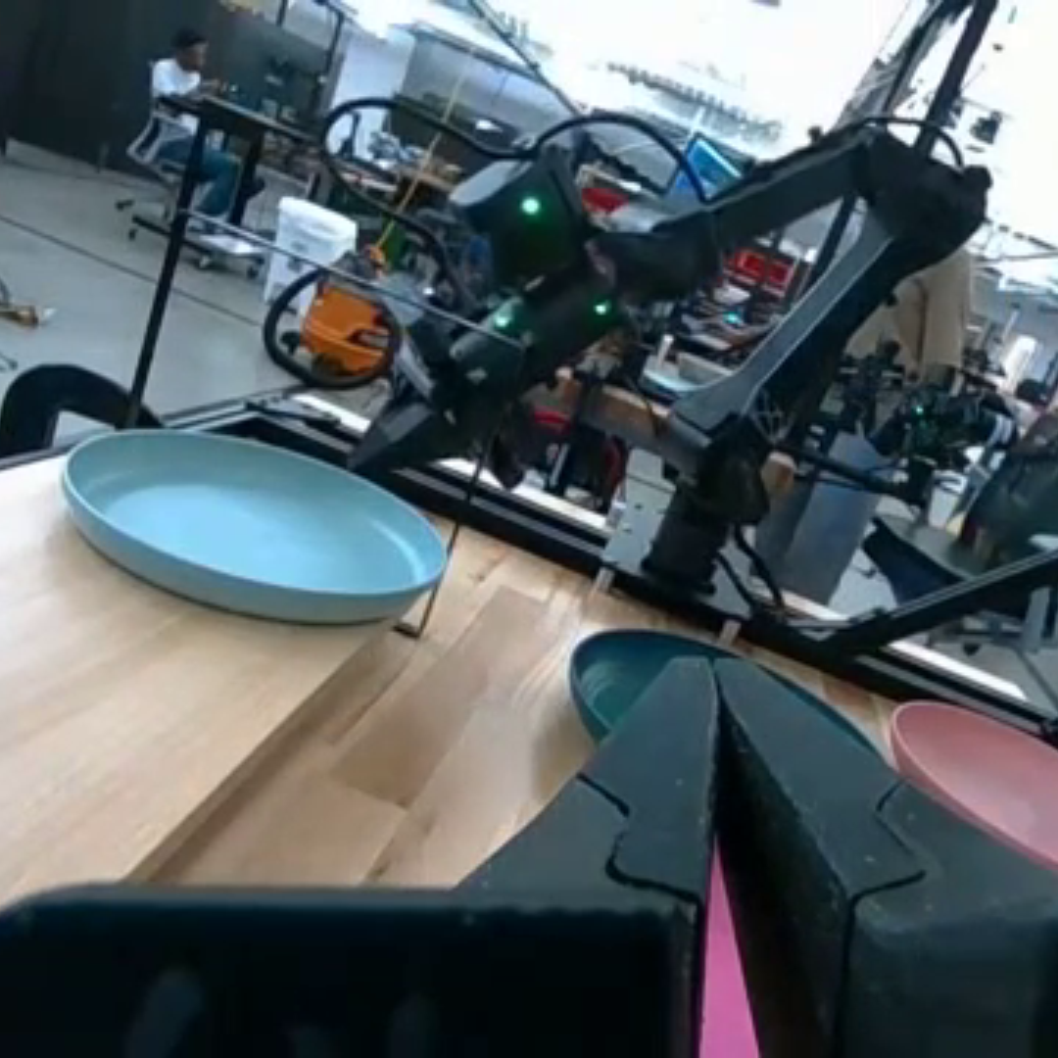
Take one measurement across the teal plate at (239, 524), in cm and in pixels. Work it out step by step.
Physical size ≈ 18.0 cm
Edge pixels: (62, 477), (437, 579)
Apparent size = √((437 − 62)² + (579 − 477)²) = 389 px
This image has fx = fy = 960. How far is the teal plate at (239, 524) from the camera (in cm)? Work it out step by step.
Distance = focal length × physical size ÷ apparent size = 960 × 18.0 ÷ 389 = 44.4 cm
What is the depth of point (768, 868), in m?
0.08
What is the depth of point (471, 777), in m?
0.46
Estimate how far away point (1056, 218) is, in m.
4.49
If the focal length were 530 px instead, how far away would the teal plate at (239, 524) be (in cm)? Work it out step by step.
Distance = focal length × physical size ÷ apparent size = 530 × 18.0 ÷ 389 = 24.5 cm
